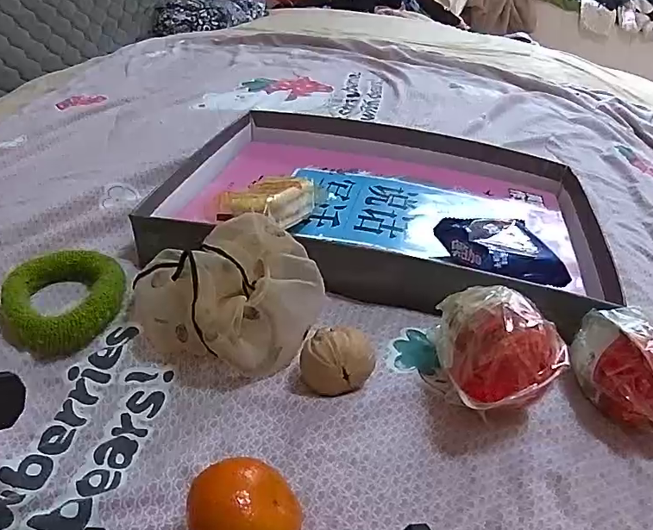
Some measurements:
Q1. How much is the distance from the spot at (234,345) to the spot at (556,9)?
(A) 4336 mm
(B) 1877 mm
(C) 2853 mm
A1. (C)

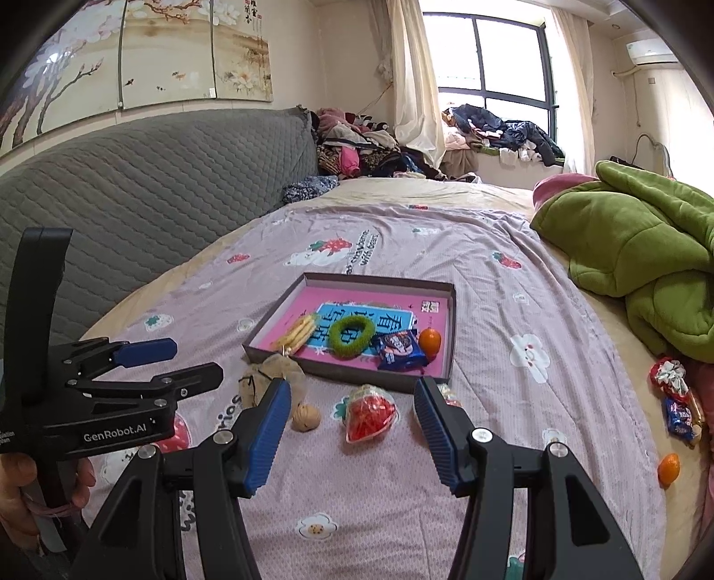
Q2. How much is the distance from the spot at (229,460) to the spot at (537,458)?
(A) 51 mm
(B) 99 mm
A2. (B)

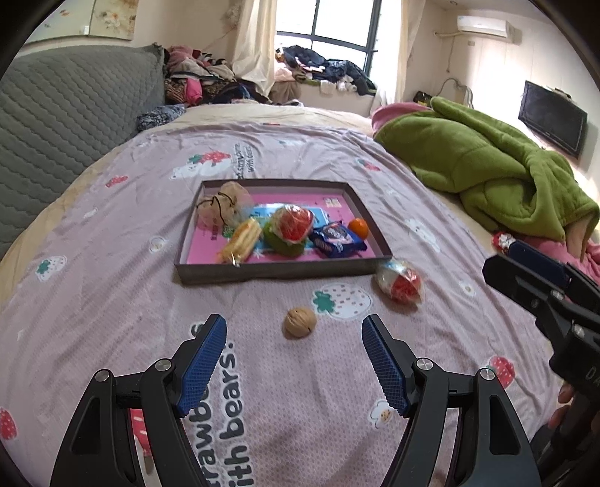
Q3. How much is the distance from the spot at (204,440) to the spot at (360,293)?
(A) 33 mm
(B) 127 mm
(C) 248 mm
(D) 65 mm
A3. (C)

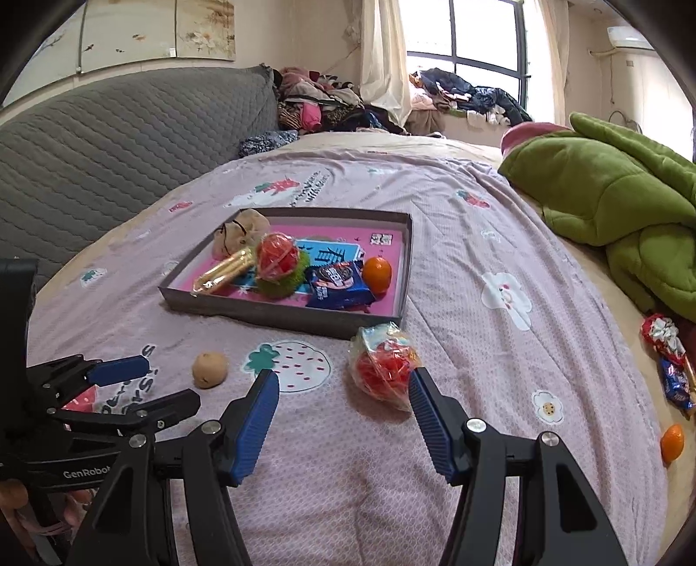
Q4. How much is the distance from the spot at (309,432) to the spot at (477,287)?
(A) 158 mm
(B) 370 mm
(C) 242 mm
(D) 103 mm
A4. (C)

